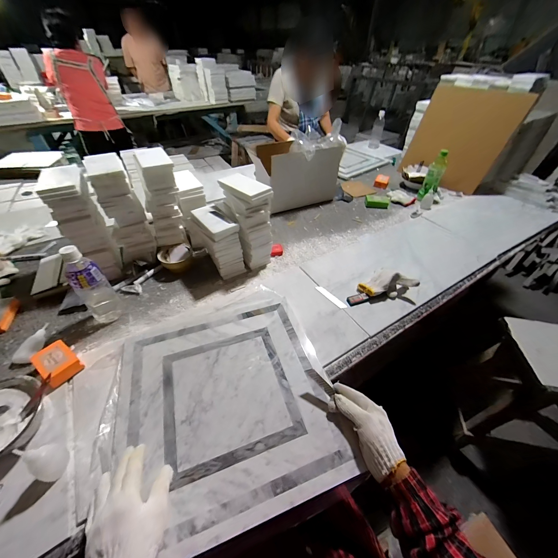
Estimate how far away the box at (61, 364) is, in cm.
51.8
